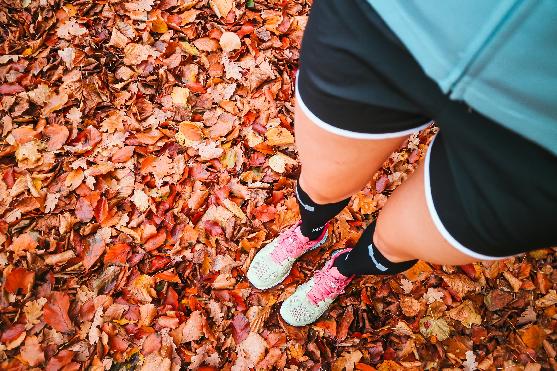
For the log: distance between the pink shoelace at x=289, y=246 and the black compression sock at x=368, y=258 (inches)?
Approximately 8.6 inches
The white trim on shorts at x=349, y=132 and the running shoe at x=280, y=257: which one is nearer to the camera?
The white trim on shorts
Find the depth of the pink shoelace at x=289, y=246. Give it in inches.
Approximately 31.6 inches
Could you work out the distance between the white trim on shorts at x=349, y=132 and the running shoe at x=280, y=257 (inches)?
Approximately 18.1 inches
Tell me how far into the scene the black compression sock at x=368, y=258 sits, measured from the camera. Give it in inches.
Approximately 25.1 inches
